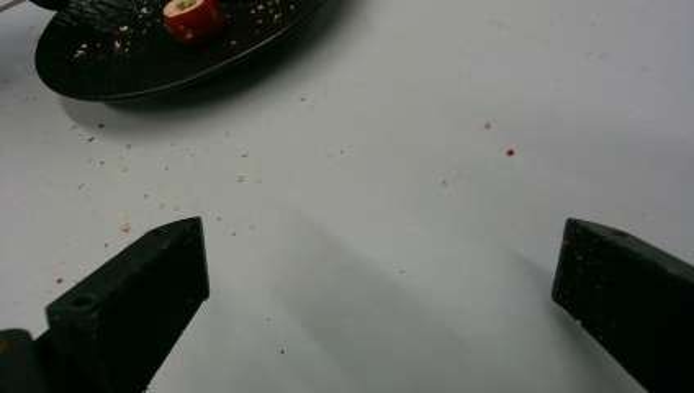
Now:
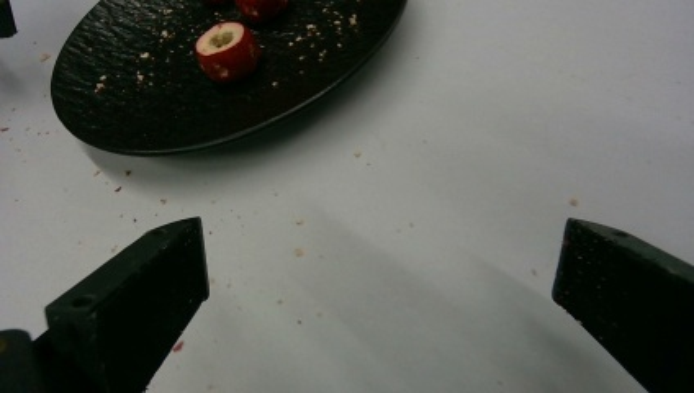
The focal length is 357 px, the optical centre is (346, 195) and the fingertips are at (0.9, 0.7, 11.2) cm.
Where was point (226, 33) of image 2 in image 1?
out of view
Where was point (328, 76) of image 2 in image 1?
[277, 30]
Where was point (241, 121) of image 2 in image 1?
[197, 70]
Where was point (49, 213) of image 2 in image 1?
[27, 161]
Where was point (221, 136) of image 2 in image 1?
[177, 81]
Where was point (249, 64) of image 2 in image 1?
[211, 26]
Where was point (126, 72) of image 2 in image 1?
[106, 42]
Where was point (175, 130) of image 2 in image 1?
[141, 80]
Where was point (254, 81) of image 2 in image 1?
[216, 43]
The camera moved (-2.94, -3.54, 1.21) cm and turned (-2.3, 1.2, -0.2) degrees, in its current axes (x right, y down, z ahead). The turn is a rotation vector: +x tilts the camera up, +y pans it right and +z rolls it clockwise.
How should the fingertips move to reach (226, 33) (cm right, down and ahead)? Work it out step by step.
Same point in image 1: out of view, so can't triangulate
Depth ≈ 17.8 cm
Right of the camera = (x - centre x) × depth / focal length = (226 - 346) × 17.8 / 357 = -6.0 cm
Down from the camera = (y - centre y) × depth / focal length = (33 - 195) × 17.8 / 357 = -8.1 cm
Offset = (right, down, depth) - fingertips = (-6.0, -8.1, 17.8) - (0.9, 0.7, 11.2) = (-6.9, -8.8, 6.6) cm
Between the fingers? no
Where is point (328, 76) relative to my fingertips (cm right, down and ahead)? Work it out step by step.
Same point in image 1: (277, 30)
Lens distortion: small
Without the rotation = (277, 30) rotated by (2.3, -1.2, 0.2) degrees = (268, 11)
Shift in y = 11 - 76 = -65 px
Pixels from centre = 11 - 195 = -184 px
Depth = (focal length × move down - pixels from centre × move ahead) / shift = (357 × (-3.54) - (-184) × 1.21) / (-65) = (-1263.78 - (-222.64)) / (-65) = -1041.14 / (-65) = 16.0 cm
Right of the camera = (x - centre x) × depth / focal length = (328 - 346) × 16.0 / 357 = -0.8 cm
Down from the camera = (y - centre y) × depth / focal length = (76 - 195) × 16.0 / 357 = -5.3 cm
Offset = (right, down, depth) - fingertips = (-0.8, -5.3, 16.0) - (0.9, 0.7, 11.2) = (-1.7, -6.0, 4.8) cm
Between the fingers? no
